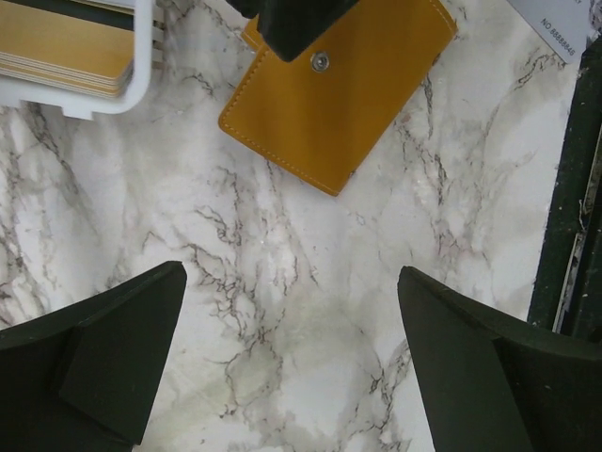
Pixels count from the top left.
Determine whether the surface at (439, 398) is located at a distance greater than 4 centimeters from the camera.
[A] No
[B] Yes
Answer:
B
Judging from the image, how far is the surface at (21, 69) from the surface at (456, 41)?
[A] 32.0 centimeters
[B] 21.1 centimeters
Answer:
B
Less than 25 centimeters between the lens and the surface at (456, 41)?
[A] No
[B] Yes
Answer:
B
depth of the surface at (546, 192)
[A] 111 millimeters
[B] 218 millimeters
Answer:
B
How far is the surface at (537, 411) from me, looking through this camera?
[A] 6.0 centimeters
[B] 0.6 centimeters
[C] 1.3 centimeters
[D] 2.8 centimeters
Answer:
A
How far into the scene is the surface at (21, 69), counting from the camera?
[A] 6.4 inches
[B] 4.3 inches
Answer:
A
